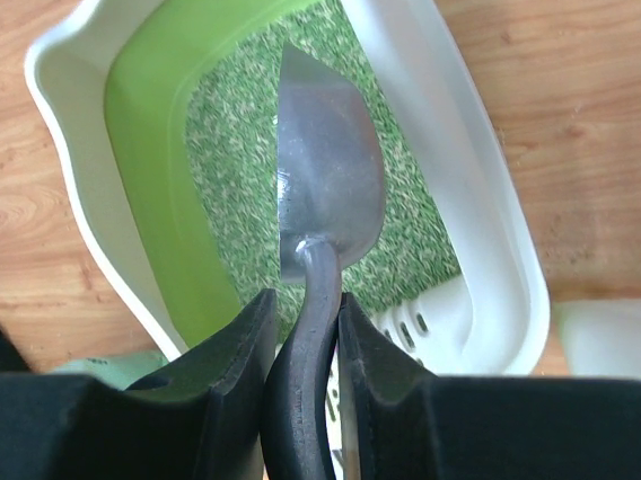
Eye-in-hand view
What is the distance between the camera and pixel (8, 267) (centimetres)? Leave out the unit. 59.5
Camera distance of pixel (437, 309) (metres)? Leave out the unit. 0.260
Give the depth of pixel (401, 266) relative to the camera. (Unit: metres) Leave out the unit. 0.347
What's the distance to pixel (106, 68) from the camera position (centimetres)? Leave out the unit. 36.1
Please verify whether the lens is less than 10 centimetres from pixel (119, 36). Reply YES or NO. NO
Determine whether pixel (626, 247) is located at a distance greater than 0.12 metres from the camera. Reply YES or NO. YES
